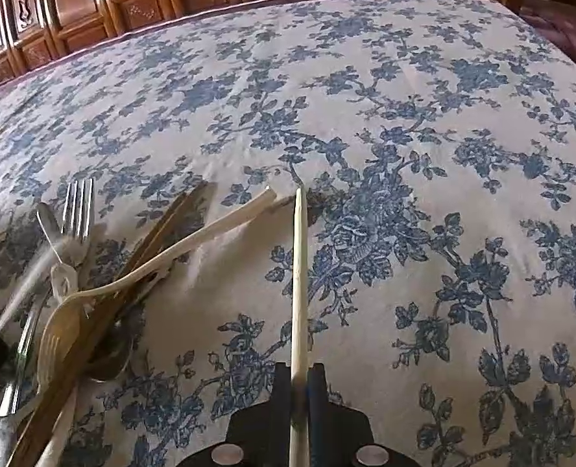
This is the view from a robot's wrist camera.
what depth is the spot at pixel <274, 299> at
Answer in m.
Close to 0.17 meters.
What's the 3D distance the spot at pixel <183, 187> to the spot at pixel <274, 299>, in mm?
About 106 millimeters.
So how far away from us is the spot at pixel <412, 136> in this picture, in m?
Its depth is about 0.23 meters.
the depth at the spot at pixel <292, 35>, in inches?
Approximately 16 inches.
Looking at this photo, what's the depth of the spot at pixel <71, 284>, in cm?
Its depth is about 18 centimeters.
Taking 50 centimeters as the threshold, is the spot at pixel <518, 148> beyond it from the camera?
No.
